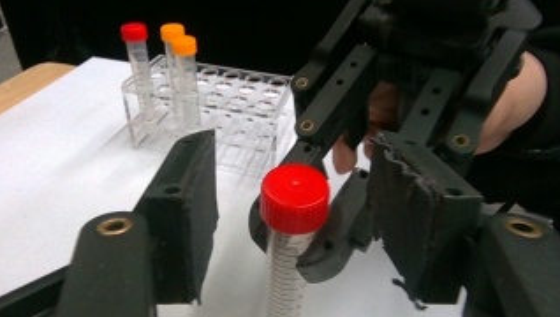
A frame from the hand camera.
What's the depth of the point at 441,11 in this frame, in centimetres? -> 15.5 centimetres.
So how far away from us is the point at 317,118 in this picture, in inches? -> 6.0 inches.
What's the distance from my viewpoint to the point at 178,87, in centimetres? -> 34.4 centimetres.
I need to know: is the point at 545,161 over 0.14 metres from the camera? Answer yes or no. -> Yes.
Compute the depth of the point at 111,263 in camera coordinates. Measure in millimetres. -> 60 millimetres.
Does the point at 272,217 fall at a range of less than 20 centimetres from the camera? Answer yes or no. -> Yes.
